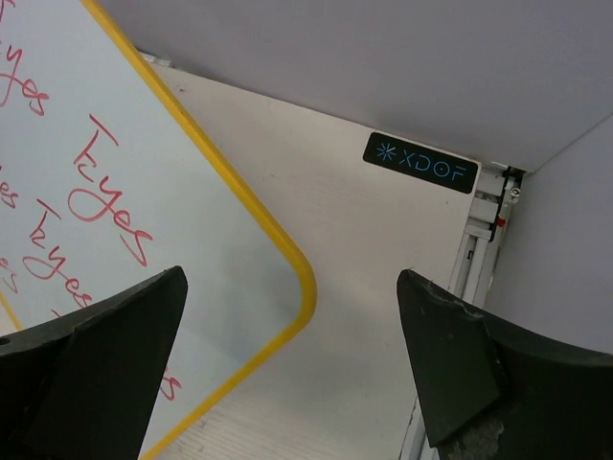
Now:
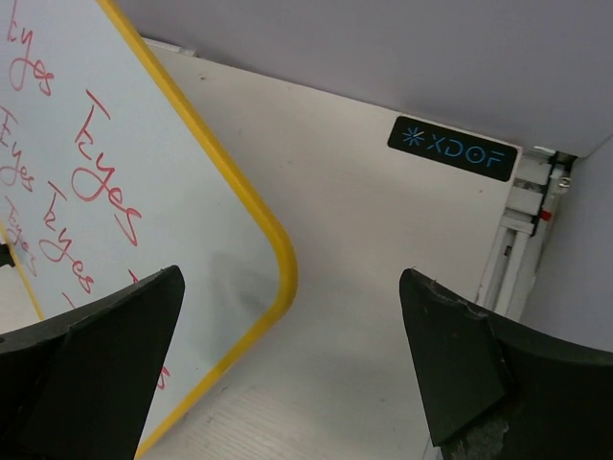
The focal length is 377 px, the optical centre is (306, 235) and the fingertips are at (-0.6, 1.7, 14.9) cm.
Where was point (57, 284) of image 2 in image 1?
[45, 301]
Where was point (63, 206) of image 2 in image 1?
[56, 225]
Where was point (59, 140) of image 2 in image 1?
[54, 161]
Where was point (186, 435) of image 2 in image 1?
[179, 441]
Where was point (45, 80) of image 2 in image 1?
[37, 99]
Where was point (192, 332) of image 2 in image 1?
[205, 341]
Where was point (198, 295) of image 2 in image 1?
[208, 307]
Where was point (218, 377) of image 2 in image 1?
[234, 387]
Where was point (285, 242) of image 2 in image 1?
[300, 255]
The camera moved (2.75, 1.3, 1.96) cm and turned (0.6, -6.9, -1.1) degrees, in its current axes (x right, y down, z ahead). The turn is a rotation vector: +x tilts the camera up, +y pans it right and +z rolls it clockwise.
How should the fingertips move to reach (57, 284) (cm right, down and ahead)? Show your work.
Same point in image 1: (45, 301)
Lens distortion: small
With the camera's turn undone = (45, 301) rotated by (-0.6, 6.9, 1.1) degrees = (106, 296)
Shift in x = 106 − 57 = 49 px
Pixels from centre = 106 − 306 = -200 px
Depth = (focal length × move right − pixels from centre × move ahead) / shift = (377 × 2.75 − (-200) × 1.96) / 49 = (1036.75 − (-392)) / 49 = 1428.75 / 49 = 29.2 cm
Right of the camera ≈ -19.6 cm
Down from the camera ≈ 3.8 cm
Offset = (right, down, depth) − fingertips = (-19.6, 3.8, 29.2) − (-0.6, 1.7, 14.9) = (-19.0, 2.1, 14.3) cm
Between the fingers? no
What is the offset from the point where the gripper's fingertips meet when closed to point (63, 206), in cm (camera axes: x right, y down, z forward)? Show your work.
Same point in image 1: (56, 225)
Lens distortion: small
With the camera's turn undone = (56, 225) rotated by (-0.6, 6.9, 1.1) degrees = (117, 225)
Shift in x = 117 − 63 = 54 px
Pixels from centre = 117 − 306 = -189 px
Depth = (focal length × move right − pixels from centre × move ahead) / shift = (377 × 2.75 − (-189) × 1.96) / 54 = (1036.75 − (-370.44)) / 54 = 1407.19 / 54 = 26.1 cm
Right of the camera ≈ -17.1 cm
Down from the camera ≈ -2.0 cm
Offset = (right, down, depth) − fingertips = (-17.1, -2.0, 26.1) − (-0.6, 1.7, 14.9) = (-16.5, -3.7, 11.2) cm
Between the fingers? no
